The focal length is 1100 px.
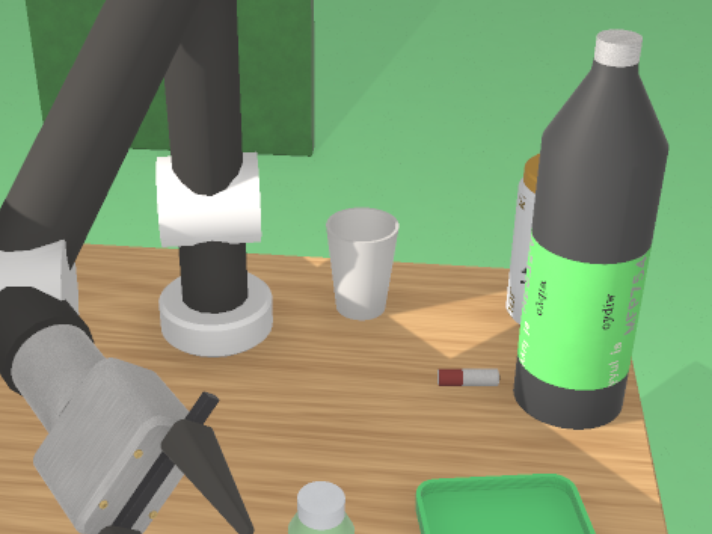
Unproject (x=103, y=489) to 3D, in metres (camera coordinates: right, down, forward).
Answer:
(-0.133, 0.118, 0.573)

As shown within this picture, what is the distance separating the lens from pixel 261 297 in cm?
99.3

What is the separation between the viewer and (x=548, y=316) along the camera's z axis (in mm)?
860

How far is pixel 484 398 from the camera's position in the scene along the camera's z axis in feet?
3.063

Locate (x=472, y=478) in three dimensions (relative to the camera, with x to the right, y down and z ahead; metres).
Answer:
(0.086, 0.157, 0.831)

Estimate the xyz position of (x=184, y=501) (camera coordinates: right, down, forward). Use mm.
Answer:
(-128, 176, 820)

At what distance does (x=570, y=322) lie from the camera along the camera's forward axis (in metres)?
0.852

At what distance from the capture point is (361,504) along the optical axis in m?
0.823

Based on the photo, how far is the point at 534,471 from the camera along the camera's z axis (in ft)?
2.822

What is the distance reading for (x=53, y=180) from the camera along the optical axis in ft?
2.307

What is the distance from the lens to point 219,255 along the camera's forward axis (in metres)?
0.941

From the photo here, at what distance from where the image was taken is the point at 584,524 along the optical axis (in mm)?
800
